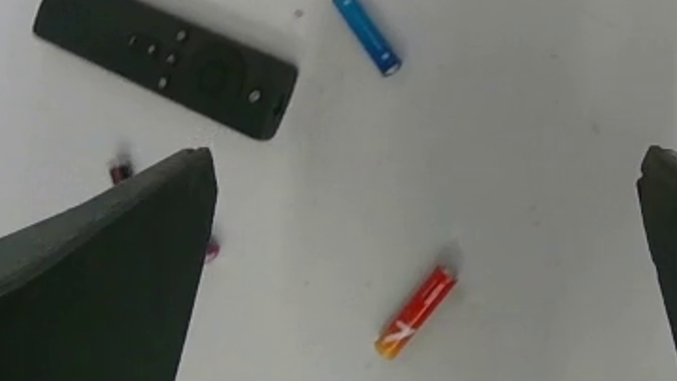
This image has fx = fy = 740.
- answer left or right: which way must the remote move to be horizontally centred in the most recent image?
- Right.
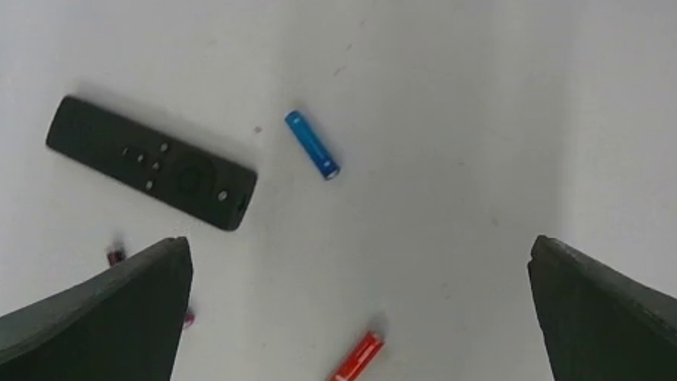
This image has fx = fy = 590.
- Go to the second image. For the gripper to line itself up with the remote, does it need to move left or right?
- Left.
